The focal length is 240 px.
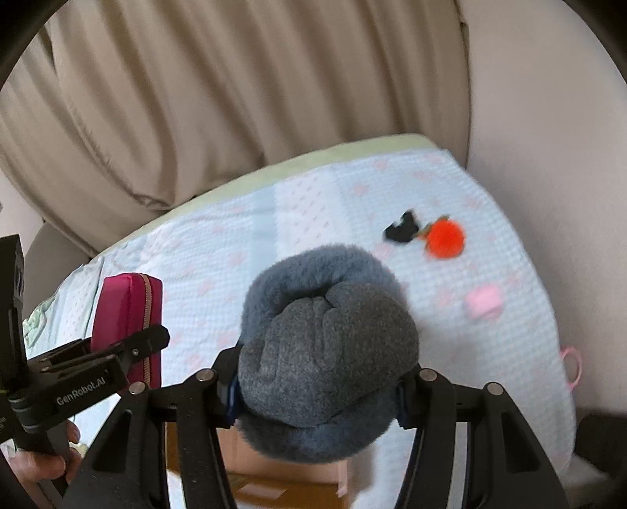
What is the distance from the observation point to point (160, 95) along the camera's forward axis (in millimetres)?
549

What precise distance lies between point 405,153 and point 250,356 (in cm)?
73.7

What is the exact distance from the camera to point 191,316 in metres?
0.531

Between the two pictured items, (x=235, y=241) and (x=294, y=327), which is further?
(x=235, y=241)

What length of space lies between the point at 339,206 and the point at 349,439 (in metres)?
0.557

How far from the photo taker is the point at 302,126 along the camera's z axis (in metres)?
0.737

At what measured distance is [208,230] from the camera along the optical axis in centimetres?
69.2

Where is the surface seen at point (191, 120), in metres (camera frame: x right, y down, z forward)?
(-0.430, -0.507, 0.647)

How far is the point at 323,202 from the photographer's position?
24.05 inches

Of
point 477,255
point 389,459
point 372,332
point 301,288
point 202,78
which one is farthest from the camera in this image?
point 202,78

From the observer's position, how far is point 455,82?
1.570ft

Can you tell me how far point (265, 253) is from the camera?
1.866ft

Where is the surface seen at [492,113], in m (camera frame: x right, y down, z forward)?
(0.513, -0.441, 0.444)

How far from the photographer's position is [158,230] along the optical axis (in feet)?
2.684

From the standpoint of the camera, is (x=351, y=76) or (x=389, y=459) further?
(x=351, y=76)

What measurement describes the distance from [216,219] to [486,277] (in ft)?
2.441

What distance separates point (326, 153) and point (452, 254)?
1.786 ft

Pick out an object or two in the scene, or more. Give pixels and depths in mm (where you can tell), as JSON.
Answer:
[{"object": "orange pompom", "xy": [447, 238], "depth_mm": 401}, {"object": "cardboard box", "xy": [274, 474]}, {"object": "wall", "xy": [549, 176]}]
